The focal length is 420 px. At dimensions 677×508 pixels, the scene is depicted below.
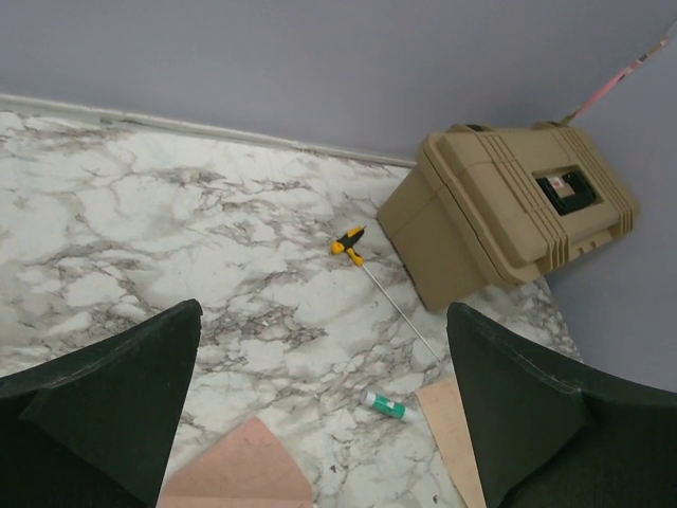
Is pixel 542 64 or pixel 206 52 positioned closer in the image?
pixel 206 52

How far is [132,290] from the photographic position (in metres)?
0.487

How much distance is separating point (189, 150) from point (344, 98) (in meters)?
0.261

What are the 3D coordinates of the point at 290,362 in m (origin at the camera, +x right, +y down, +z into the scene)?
(-0.067, 0.134, 0.537)

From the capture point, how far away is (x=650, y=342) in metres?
0.767

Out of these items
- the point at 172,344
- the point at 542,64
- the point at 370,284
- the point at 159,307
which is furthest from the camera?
the point at 542,64

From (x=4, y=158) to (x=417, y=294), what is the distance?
0.595 metres

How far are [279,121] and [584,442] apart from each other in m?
0.690

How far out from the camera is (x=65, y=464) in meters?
0.077

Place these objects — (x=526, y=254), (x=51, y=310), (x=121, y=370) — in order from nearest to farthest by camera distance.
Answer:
(x=121, y=370) → (x=51, y=310) → (x=526, y=254)

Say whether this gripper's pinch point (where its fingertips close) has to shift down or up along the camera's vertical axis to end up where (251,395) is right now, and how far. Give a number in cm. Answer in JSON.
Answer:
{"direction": "down", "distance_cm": 14.4}

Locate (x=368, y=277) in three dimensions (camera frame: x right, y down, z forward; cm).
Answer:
(4.2, 3.0, 66.4)

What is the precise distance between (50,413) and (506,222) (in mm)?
537

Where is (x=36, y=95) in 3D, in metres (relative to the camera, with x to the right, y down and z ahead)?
(-0.405, -0.216, 0.543)

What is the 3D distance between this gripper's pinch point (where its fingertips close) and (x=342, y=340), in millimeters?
450

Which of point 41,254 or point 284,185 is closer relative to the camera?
point 41,254

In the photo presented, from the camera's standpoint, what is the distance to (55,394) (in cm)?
7.3

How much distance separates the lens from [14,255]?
445mm

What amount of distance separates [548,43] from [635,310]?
517 mm

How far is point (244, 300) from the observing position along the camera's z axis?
547mm

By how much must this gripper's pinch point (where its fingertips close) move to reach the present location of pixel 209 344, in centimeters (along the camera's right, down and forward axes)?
(-15.3, 8.4, 35.0)

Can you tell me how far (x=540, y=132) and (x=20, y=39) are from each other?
0.755 m

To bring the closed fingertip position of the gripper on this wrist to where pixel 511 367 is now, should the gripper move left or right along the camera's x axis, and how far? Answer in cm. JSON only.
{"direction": "right", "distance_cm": 4.5}

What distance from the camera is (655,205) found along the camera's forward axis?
2.472 feet

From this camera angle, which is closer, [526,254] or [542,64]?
[526,254]

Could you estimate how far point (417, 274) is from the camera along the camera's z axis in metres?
0.681

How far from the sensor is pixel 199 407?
1.512 ft
